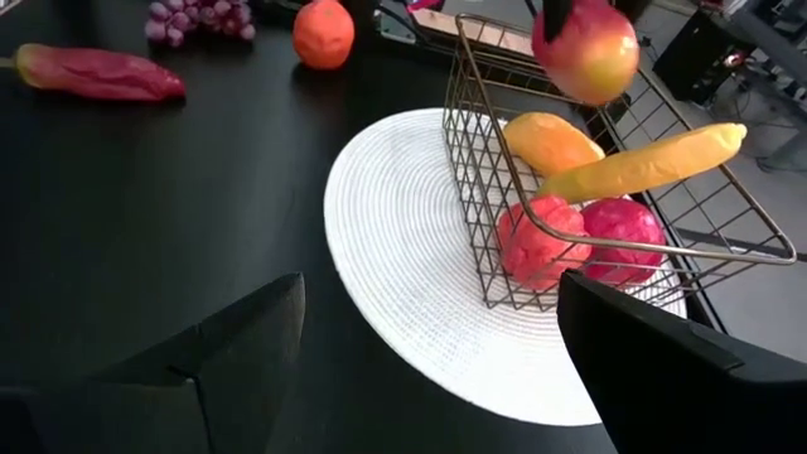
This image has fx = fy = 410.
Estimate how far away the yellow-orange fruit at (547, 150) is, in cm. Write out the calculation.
True size ≈ 6.2 cm
Opposite edges: (534, 169), (568, 122)
Size in the image = √((568 - 534)² + (169 - 122)²) = 58 px
Depth = focal length · true size / size in the image = 410 · 6.2 / 58 = 43.8 cm
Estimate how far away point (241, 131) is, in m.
0.396
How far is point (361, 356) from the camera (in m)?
0.286
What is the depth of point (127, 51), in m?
0.428
